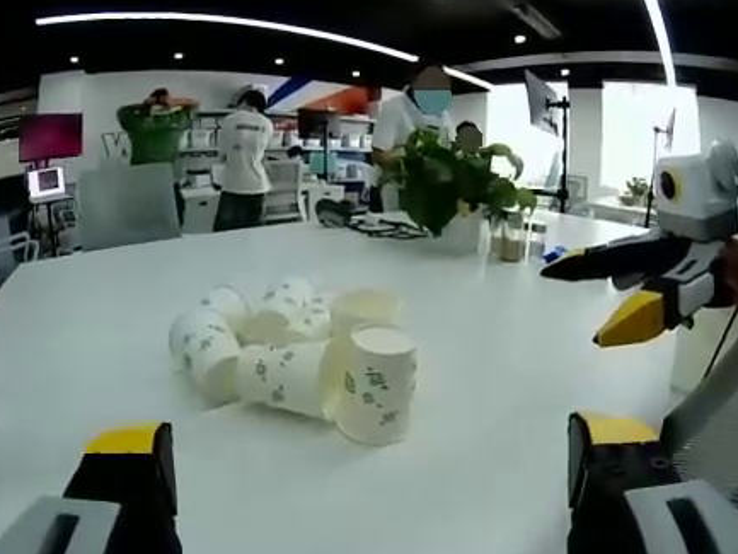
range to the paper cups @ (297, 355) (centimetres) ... 29
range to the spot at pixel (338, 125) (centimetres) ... 447
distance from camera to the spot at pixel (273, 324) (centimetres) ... 41
